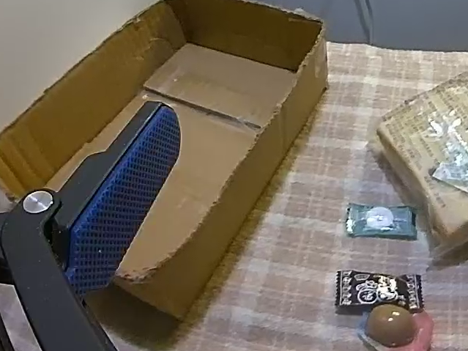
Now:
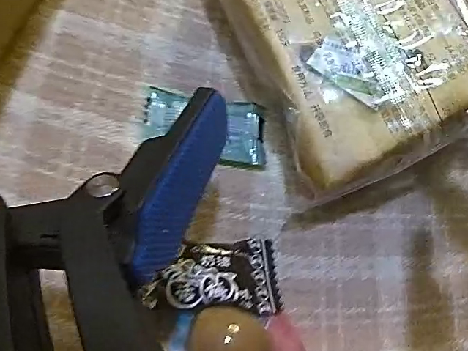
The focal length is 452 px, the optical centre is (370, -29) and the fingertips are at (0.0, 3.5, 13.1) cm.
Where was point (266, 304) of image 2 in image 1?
[414, 304]
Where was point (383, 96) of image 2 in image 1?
out of view
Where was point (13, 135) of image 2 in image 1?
[269, 233]
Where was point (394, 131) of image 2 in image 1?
out of view
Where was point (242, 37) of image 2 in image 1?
[399, 172]
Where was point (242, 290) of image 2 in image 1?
[400, 295]
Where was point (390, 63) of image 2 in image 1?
out of view
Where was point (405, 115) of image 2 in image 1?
out of view
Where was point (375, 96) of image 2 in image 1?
out of view
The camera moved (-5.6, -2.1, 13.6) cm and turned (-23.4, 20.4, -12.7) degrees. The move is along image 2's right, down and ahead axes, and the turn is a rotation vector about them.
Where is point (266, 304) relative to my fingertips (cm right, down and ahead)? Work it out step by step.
Same point in image 1: (414, 304)
Lens distortion: too large to triangulate
Estimated depth ≈ 11.4 cm
Right of the camera ≈ -3.4 cm
Down from the camera ≈ 10.8 cm
From the fingertips = (right, down, depth) − fingertips = (-3.4, 10.8, 11.4) − (0.0, 3.5, 13.1) = (-3.4, 7.3, -1.7) cm
Would closing now pinch that exact spot? no
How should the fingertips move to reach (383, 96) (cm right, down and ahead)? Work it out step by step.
Same point in image 1: out of view, so can't triangulate
Estimated depth ≈ 14.8 cm
Right of the camera = (x − centre x) × depth ÷ focal length = (383 − 370) × 14.8 ÷ 452 = 0.4 cm
Down from the camera = (y − centre y) × depth ÷ focal length = (96 − (-29)) × 14.8 ÷ 452 = 4.1 cm
From the fingertips = (right, down, depth) − fingertips = (0.4, 4.1, 14.8) − (0.0, 3.5, 13.1) = (0.4, 0.6, 1.7) cm
Would closing now pinch that exact spot? maybe
